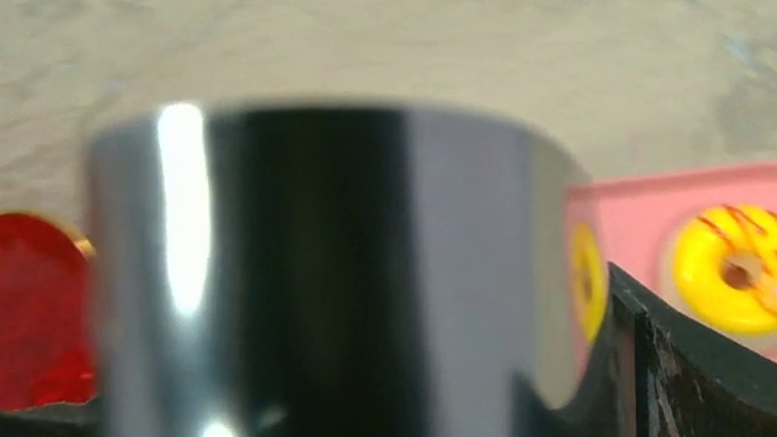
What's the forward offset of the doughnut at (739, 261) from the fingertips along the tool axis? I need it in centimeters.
7.8

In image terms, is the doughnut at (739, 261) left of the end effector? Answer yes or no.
no

